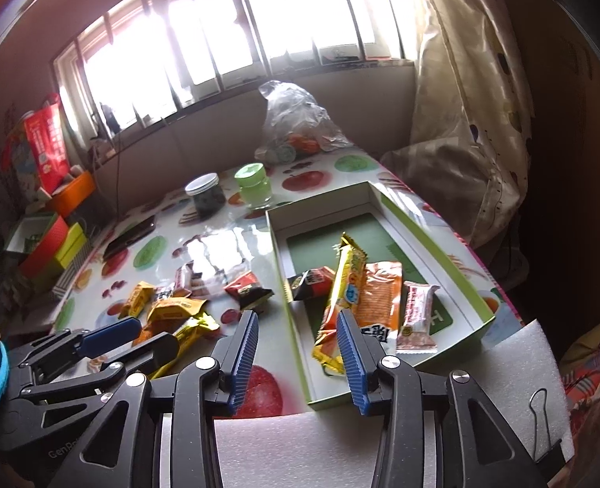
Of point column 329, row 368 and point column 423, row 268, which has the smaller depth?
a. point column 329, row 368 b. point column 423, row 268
a

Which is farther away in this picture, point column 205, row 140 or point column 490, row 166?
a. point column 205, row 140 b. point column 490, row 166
a

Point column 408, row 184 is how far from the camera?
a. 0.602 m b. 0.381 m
a

